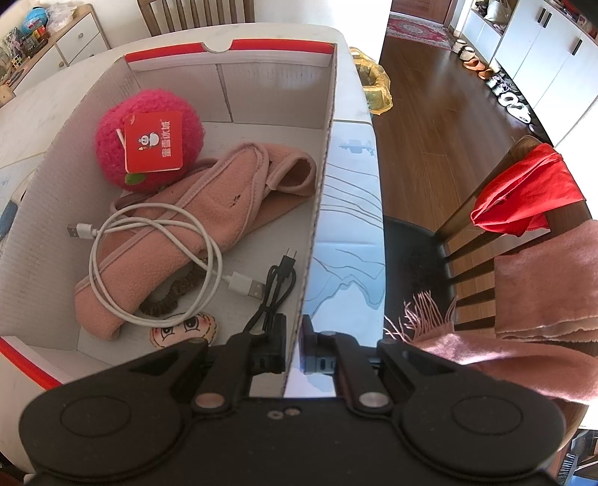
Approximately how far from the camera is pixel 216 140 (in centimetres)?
28.2

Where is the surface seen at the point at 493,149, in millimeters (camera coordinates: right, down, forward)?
(1106, -624, 1240)

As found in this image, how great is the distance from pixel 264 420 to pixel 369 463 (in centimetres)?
2.3

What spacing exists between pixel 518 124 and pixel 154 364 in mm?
2233

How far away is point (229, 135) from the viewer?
0.936ft

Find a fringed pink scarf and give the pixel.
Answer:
[542,299]

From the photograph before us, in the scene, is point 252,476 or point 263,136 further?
point 263,136

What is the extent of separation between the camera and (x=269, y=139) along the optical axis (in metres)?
0.284

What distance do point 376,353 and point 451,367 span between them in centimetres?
2.7

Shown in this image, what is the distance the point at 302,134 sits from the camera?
11.43 inches

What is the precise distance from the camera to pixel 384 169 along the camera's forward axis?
116.0 cm

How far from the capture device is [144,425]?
4.1 centimetres

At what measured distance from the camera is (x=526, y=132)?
1.310 m

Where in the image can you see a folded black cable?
(277,284)

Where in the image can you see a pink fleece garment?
(209, 209)

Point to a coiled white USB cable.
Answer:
(156, 262)

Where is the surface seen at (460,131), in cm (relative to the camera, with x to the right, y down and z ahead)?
(90.6, -72.0, 128.9)

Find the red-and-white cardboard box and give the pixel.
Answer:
(283,90)

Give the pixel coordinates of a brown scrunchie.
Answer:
(168, 299)

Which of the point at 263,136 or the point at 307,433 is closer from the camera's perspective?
the point at 307,433

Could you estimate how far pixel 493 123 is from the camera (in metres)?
1.340

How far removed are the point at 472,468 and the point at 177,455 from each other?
0.051 metres
